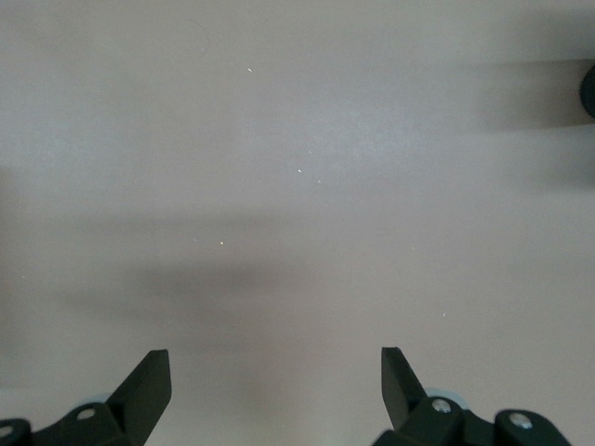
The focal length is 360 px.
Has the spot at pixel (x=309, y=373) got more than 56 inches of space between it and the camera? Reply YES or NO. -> NO
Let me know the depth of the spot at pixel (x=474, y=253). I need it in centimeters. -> 59.2
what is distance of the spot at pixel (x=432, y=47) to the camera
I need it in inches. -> 21.5
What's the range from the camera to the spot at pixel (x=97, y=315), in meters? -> 0.614
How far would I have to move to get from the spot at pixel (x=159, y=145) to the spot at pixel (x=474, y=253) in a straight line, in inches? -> 21.3
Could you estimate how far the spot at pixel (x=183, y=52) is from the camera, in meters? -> 0.549
